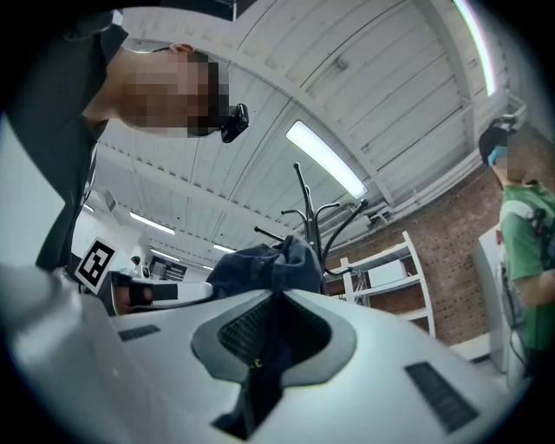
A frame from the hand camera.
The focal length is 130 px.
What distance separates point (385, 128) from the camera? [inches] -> Point (385, 128) sits about 43.3 inches away.
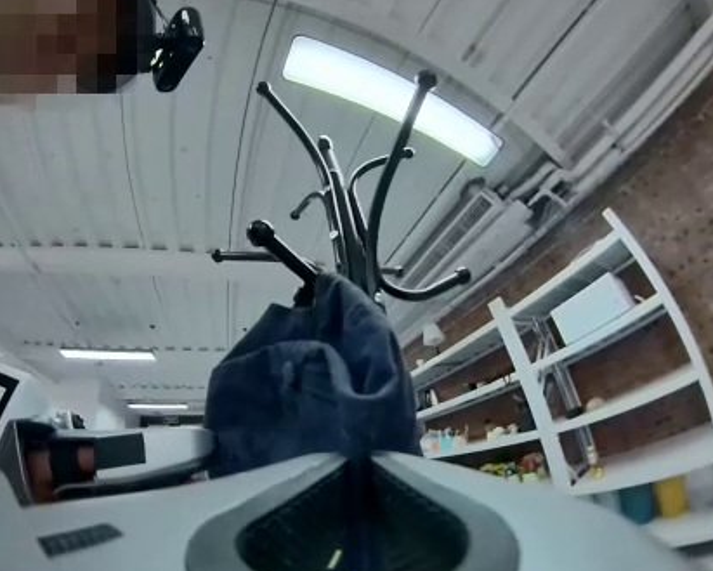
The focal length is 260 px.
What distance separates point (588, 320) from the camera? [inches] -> Point (588, 320) sits about 48.4 inches away.
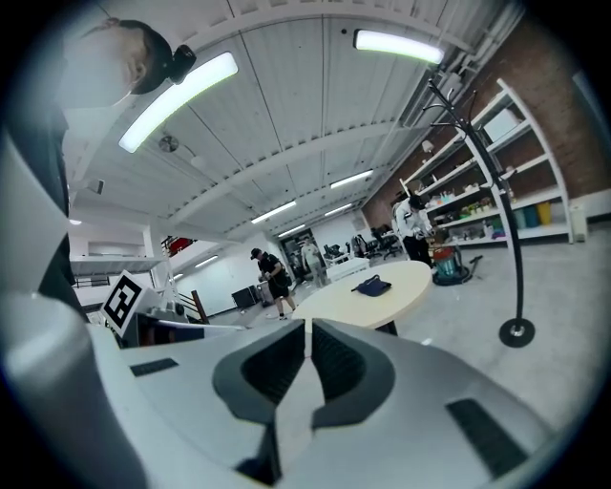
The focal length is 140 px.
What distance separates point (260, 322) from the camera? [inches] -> Point (260, 322) sits about 138.5 inches away.
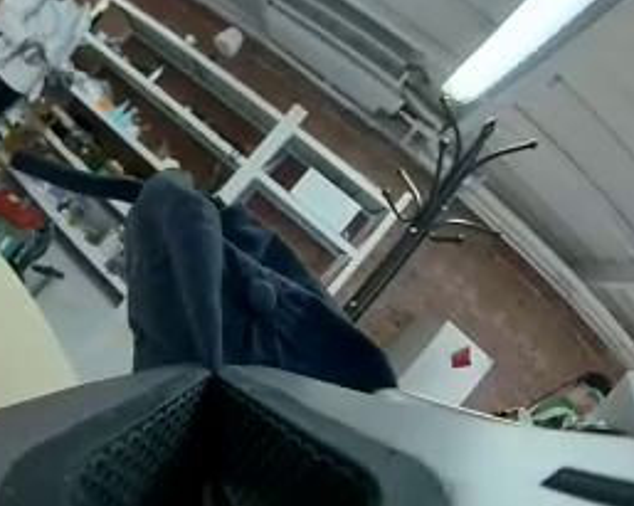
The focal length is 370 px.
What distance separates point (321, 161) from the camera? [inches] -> Point (321, 161) sits about 108.8 inches away.
